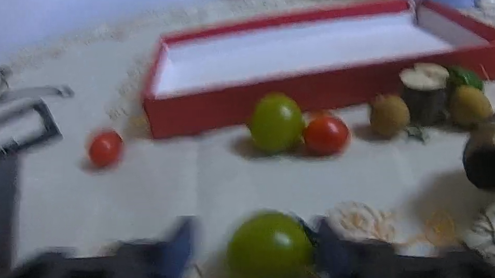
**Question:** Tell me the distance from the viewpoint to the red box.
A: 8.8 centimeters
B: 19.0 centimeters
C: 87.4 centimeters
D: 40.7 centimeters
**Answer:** D: 40.7 centimeters

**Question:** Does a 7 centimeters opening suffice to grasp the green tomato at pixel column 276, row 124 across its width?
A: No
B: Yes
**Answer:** B: Yes

